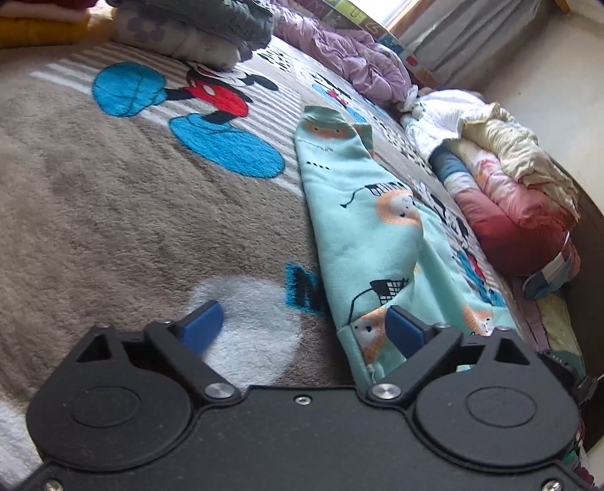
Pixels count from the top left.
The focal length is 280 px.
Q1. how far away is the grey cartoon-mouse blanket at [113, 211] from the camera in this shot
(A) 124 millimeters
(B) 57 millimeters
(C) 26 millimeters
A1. A

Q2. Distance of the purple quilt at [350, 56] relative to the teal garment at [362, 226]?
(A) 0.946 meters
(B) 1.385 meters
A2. B

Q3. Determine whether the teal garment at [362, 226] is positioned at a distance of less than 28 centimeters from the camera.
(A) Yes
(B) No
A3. A

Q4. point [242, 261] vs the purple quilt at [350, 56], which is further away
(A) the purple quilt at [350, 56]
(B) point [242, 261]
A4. A

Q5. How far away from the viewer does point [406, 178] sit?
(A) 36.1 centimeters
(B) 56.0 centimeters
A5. B

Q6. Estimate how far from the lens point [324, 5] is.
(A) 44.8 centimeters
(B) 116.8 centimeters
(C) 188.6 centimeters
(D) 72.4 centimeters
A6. B

